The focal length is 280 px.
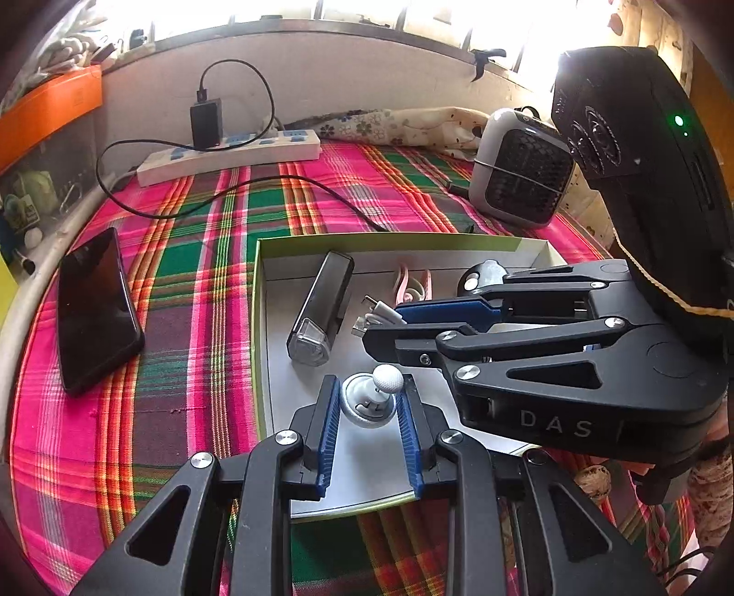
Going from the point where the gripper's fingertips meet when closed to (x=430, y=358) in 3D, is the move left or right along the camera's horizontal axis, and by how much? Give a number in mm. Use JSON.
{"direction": "right", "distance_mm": 25}

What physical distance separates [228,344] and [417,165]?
35.8 centimetres

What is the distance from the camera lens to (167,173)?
26.3 centimetres

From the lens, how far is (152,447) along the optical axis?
10.1cm

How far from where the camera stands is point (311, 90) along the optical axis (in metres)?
0.35

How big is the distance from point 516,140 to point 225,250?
29.4 cm

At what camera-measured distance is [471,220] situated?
0.930 feet

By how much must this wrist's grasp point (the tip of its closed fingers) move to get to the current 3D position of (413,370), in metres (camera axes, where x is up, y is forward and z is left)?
(0.002, 0.023, -0.026)

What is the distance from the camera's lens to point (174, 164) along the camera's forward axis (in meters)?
0.26

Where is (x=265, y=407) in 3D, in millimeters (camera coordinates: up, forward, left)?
(-44, 119, 47)

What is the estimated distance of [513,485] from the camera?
6.1cm

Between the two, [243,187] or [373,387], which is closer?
[373,387]

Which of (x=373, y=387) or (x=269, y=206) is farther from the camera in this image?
(x=269, y=206)

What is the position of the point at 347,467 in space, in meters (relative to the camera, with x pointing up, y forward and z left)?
(-0.072, 0.116, 0.009)

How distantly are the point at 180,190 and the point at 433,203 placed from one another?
0.966 ft

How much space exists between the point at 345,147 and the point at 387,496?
0.43m

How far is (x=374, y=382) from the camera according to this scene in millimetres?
105

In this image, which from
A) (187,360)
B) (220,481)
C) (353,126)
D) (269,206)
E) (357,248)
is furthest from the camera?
(353,126)

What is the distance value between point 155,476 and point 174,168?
0.34m

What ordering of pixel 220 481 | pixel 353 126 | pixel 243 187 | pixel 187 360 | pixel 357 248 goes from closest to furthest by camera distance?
pixel 220 481 < pixel 187 360 < pixel 357 248 < pixel 243 187 < pixel 353 126

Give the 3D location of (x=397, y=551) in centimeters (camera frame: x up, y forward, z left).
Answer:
(-10.9, 9.3, -1.4)

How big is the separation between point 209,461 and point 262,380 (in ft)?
0.19

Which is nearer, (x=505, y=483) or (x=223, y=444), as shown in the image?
(x=505, y=483)

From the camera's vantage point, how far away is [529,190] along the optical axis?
0.26m

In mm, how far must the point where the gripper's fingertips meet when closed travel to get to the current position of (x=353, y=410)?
21

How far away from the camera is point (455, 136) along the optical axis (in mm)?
398

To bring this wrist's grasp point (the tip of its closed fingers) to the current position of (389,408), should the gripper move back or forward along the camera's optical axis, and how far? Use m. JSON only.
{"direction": "back", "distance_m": 0.019}
